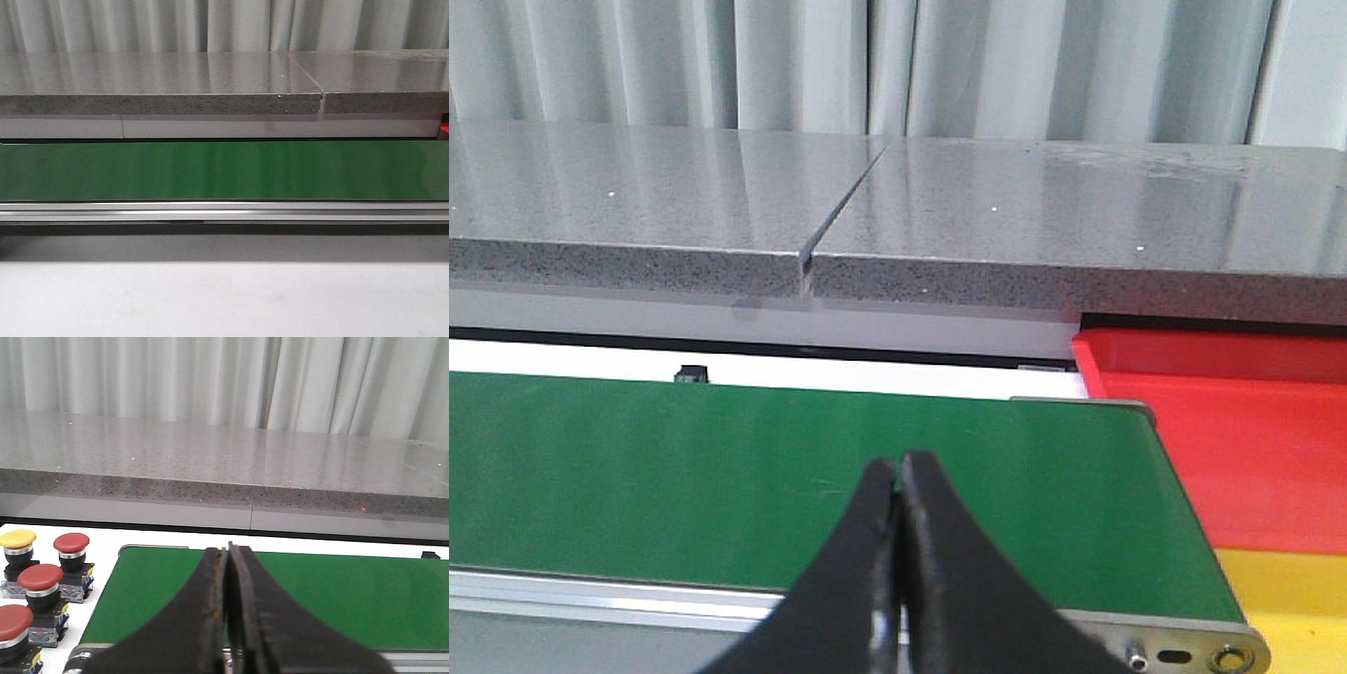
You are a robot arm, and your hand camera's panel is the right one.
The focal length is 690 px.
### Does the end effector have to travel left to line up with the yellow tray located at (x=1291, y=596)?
No.

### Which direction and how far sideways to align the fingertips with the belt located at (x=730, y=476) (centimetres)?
8.0 left

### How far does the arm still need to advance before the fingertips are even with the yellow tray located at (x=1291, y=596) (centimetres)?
17.2

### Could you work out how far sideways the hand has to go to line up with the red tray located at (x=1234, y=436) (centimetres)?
23.4 right

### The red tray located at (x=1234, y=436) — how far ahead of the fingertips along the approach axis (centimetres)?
33.3

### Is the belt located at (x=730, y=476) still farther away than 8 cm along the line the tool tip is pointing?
Yes.

